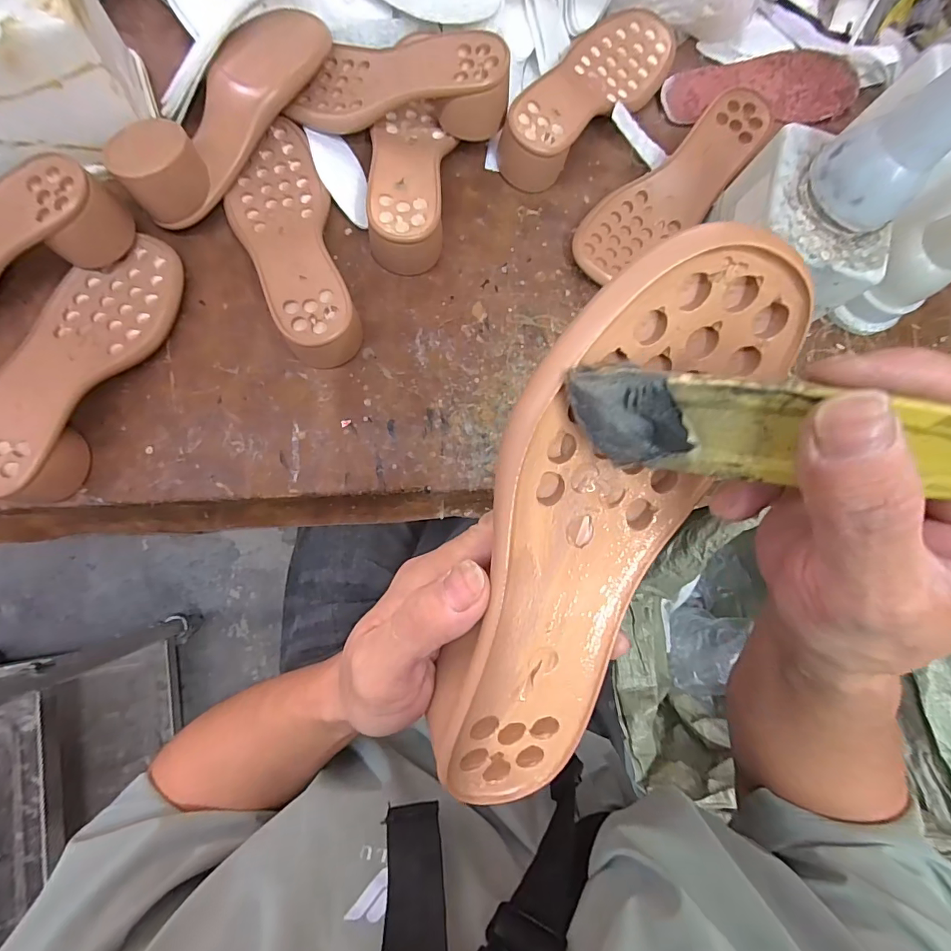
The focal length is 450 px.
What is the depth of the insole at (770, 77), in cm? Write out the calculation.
Endpoints: (661, 88), (859, 88)
Actual span ≈ 21.0 cm
Span in the image = 859 - 661 = 198 px
Depth = focal length × actual span / span in the image = 450 × 21.0 / 198 = 47.7 cm
